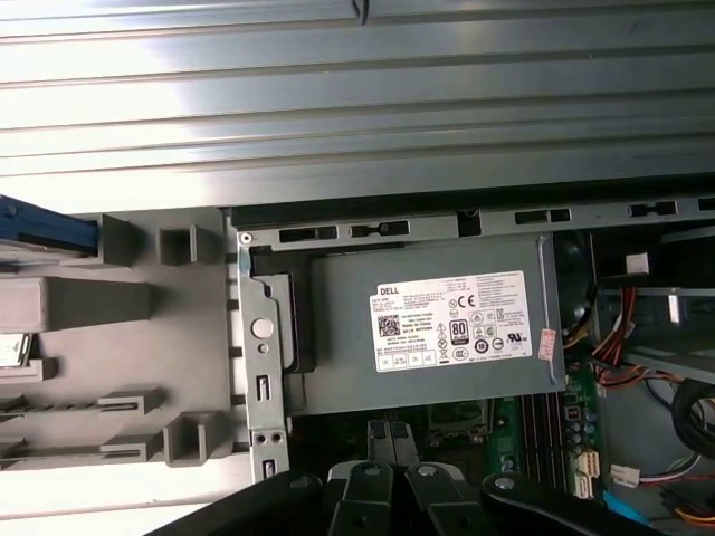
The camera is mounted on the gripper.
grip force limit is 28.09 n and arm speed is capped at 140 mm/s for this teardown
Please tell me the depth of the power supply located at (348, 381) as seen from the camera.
about 214 millimetres
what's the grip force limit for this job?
28.09 n
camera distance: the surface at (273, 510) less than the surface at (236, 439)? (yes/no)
yes
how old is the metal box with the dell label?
i can't tell its age from the photo.
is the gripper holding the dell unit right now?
no, the gripper isn't holding it.
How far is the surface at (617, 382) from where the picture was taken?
about 347 millimetres
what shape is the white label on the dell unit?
rectangular
